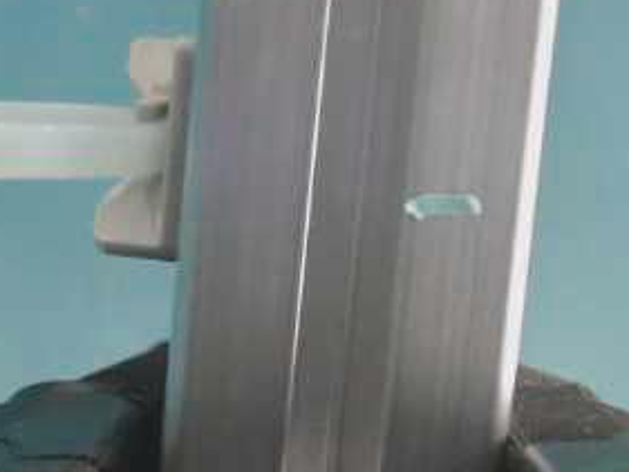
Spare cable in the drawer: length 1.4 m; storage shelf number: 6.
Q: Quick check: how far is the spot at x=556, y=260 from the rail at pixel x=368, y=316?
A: 39.6 centimetres
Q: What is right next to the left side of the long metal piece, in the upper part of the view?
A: A beige plastic piece is right next to it, with a pale strip running into it from the left.
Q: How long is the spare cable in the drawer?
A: 1.4 m
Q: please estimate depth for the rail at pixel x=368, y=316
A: 11.5 centimetres
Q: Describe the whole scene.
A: A long grey metal profile with a small slot in its face runs from the top to the bottom of the view. A beige plastic piece with a pale strip leading off to the left sits against its left side. The background is plain blue-green, and there are dark shapes in both lower corners.
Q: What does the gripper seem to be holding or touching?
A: The dark parts at the bottom seem to be on either side of a grey metal profile, though it isn't clear whether they are gripping it.
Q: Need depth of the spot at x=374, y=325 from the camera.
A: 11.6 centimetres
